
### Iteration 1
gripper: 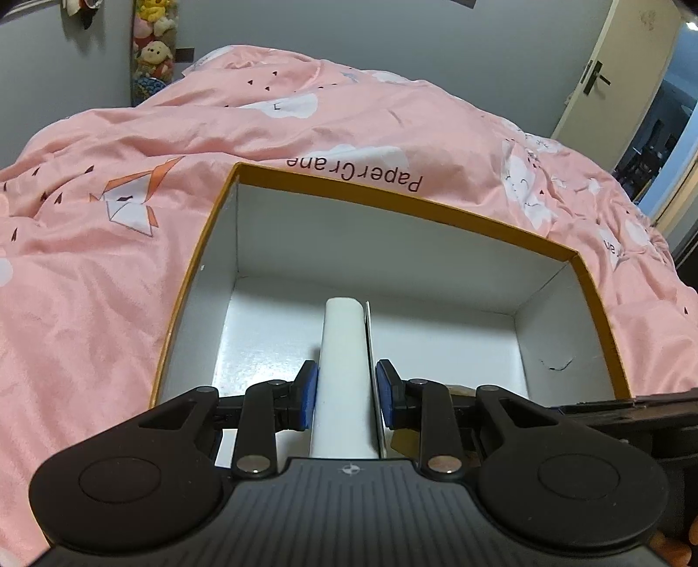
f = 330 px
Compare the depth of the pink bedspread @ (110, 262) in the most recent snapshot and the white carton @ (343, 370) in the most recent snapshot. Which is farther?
the pink bedspread

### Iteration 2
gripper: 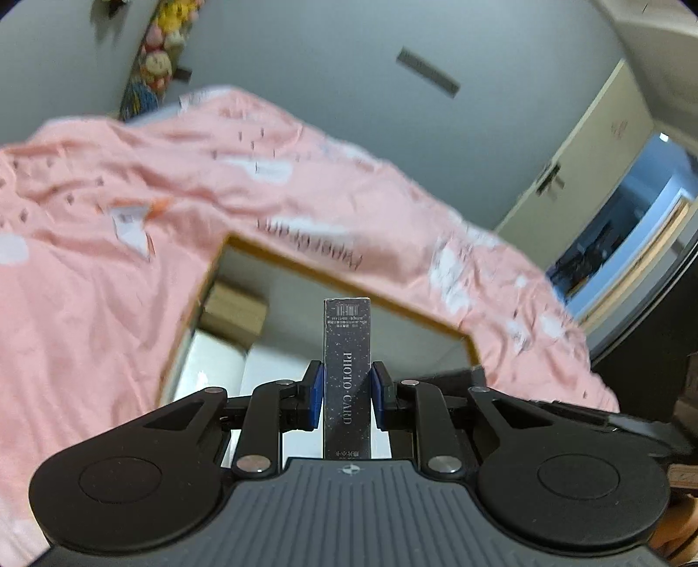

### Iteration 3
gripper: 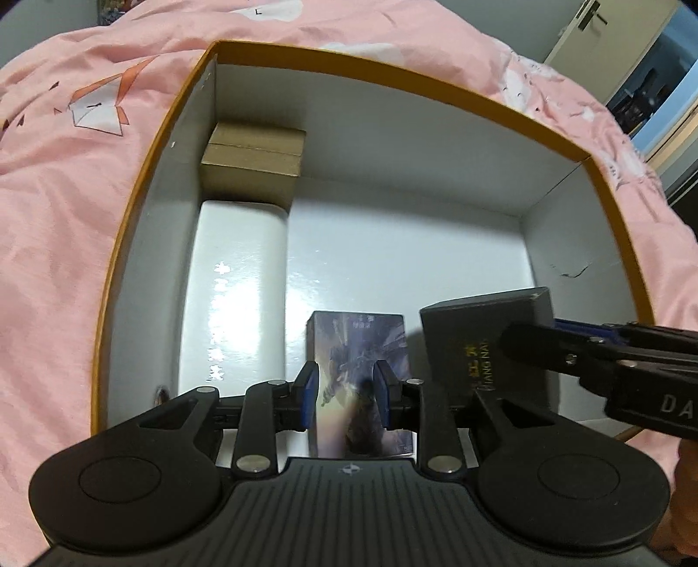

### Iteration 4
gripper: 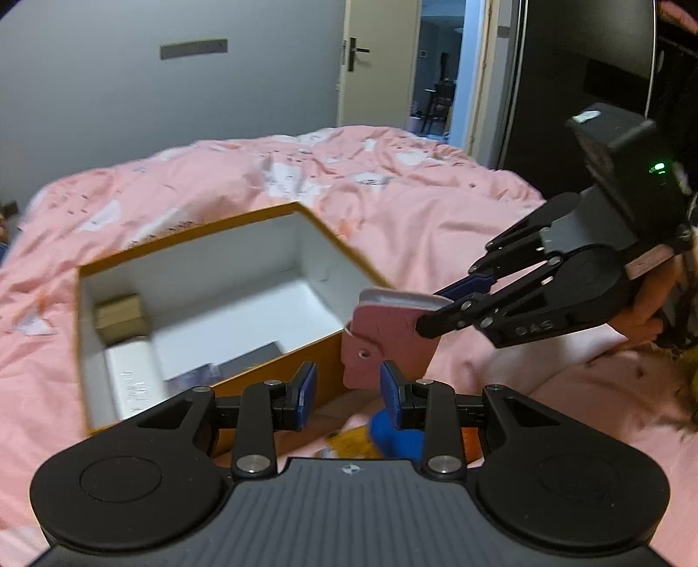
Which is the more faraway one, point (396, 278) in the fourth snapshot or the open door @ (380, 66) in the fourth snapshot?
the open door @ (380, 66) in the fourth snapshot
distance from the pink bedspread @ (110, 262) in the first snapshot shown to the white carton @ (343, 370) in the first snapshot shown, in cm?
20.1 cm
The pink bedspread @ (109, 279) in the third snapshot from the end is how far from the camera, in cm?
23.9 cm
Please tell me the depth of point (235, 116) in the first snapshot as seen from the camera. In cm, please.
36.2 cm
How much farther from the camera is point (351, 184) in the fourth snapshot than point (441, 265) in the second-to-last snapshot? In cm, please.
34.8 cm
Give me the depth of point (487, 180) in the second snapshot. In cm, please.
194.0 cm
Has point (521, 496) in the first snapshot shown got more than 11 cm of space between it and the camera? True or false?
false
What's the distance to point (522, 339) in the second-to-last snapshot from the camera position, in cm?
13.4 cm
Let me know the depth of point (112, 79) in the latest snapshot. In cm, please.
114.9 cm
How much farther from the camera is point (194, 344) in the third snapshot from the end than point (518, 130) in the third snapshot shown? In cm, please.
7.7 cm
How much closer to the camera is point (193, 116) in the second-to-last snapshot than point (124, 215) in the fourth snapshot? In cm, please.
37.6 cm
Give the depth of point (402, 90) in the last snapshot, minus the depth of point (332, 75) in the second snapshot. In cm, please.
59.2 cm
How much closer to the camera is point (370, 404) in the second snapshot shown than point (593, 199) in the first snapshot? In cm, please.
53.4 cm
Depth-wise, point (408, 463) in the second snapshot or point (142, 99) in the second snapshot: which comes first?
point (408, 463) in the second snapshot
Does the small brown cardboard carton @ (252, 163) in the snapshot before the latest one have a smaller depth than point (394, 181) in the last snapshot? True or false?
true
